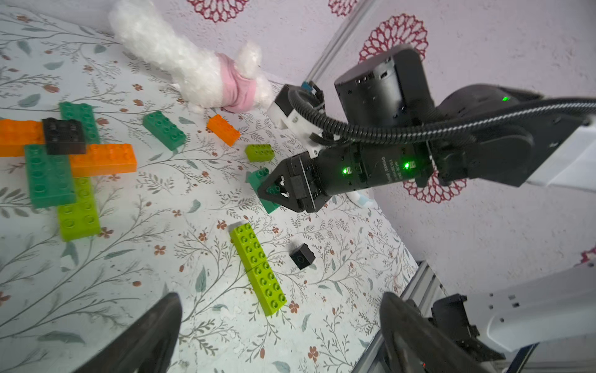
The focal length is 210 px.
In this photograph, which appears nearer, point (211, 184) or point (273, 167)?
point (211, 184)

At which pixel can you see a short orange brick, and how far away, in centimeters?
(223, 129), 43.3 centimeters

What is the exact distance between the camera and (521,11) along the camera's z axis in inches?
18.63

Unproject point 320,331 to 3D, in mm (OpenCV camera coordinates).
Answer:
(61, 227, 342)

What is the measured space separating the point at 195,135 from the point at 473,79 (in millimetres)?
705

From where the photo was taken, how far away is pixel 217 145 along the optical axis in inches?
16.84

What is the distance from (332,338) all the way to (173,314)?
1.139 ft

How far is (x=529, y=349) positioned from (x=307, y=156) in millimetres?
396

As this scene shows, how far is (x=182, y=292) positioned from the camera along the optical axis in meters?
0.263

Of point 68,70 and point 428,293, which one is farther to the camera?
point 428,293

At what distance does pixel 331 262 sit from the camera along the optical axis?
440mm

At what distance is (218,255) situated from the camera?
312 millimetres

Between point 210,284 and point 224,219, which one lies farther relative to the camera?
point 224,219

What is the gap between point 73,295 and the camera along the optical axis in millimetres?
210

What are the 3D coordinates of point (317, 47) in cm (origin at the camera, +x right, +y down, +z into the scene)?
(11.9, -45.4, 73.6)

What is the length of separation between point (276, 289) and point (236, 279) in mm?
62

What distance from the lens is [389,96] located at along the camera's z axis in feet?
0.567

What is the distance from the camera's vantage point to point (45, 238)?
220 millimetres

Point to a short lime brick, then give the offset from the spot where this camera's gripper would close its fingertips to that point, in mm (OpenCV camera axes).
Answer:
[259, 152], offset (-54, -115, 362)
